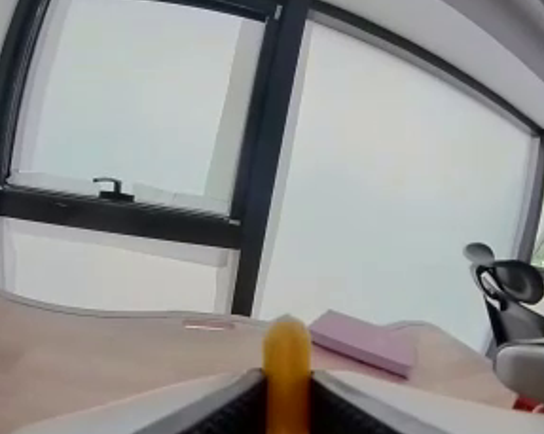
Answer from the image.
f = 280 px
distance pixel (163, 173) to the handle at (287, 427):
37 inches
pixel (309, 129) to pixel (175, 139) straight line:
19 inches
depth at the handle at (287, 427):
4 inches
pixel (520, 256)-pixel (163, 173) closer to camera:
pixel (163, 173)
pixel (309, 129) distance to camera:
41 inches
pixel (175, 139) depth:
37 inches
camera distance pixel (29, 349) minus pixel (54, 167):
-18 inches
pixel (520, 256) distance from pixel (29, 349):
86 inches
